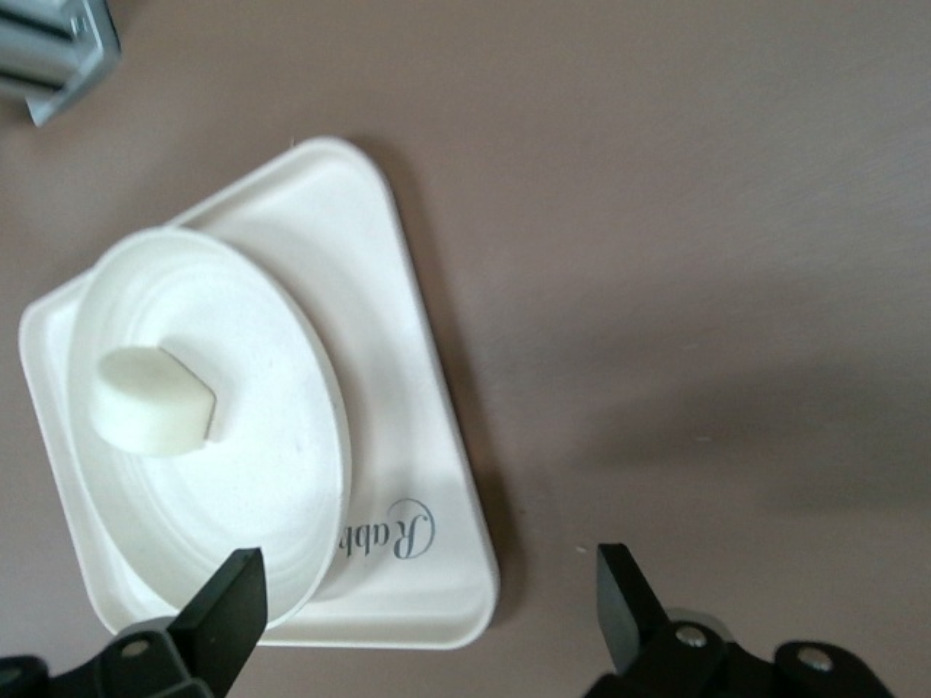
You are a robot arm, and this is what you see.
[INFO] the plate at (x=275, y=378) left or right of hand: Left
[INFO] the plate at (x=275, y=378) depth (from camera): 27.2 cm
